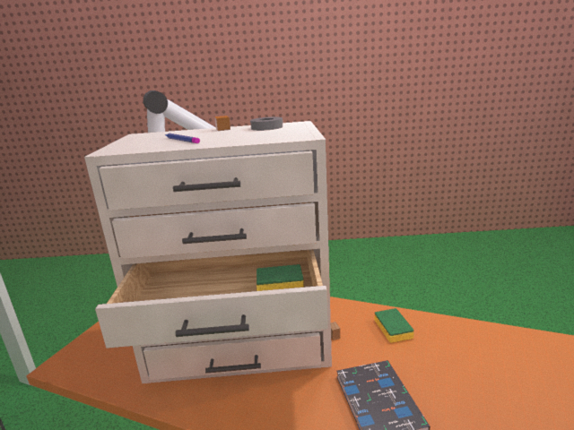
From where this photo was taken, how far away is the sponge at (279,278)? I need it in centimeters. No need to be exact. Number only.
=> 76
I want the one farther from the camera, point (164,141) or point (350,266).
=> point (350,266)
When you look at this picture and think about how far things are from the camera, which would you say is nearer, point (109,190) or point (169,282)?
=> point (109,190)
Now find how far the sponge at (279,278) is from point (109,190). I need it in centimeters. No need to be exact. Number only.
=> 35
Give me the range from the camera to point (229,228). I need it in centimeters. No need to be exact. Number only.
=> 73
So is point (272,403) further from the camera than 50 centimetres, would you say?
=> Yep.
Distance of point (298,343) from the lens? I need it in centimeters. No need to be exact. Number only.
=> 84
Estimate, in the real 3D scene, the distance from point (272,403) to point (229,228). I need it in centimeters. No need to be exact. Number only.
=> 37
